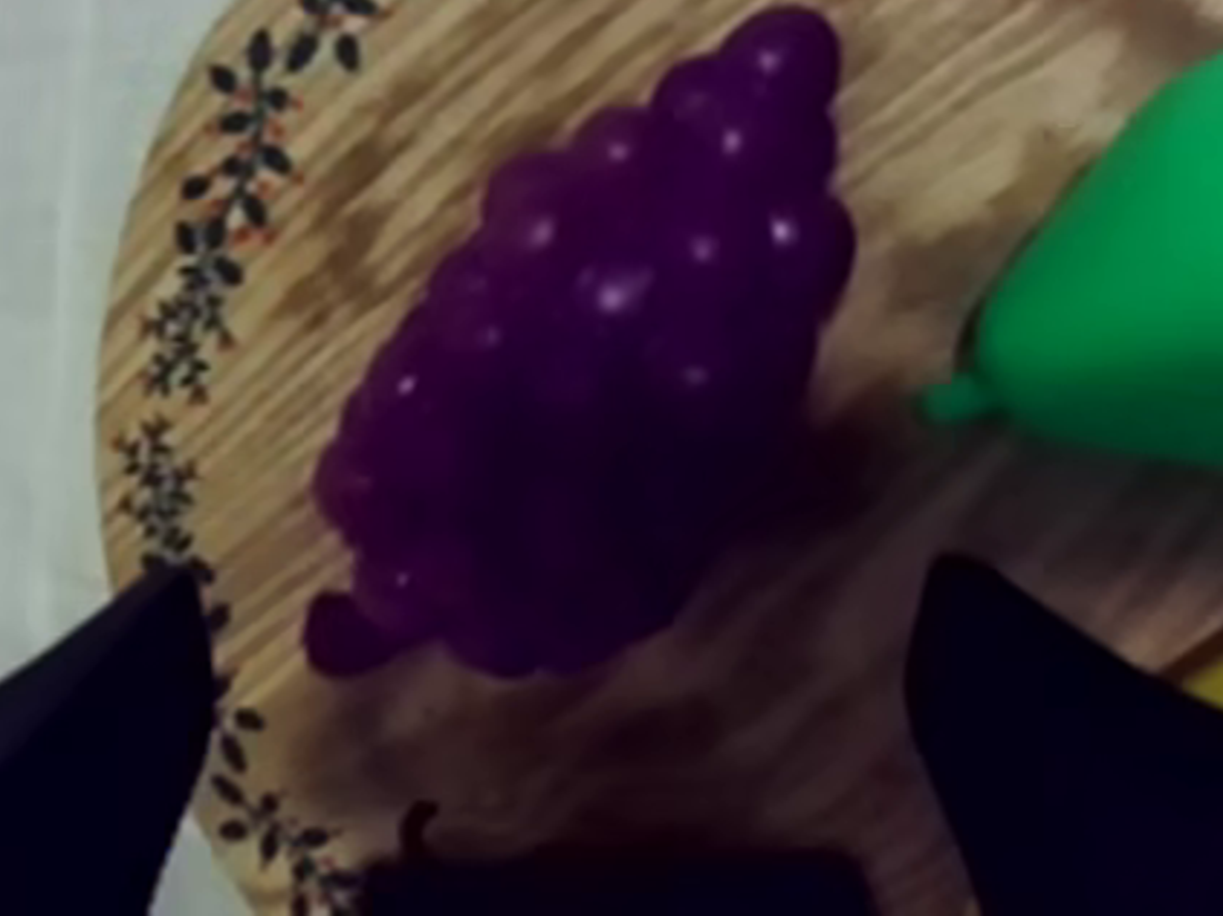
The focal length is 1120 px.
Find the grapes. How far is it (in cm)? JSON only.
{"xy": [591, 351], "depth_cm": 16.3}
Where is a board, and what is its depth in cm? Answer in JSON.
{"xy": [955, 7], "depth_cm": 18.5}
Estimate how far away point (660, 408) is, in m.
0.164
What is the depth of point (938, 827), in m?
0.196
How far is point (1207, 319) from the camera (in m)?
0.127
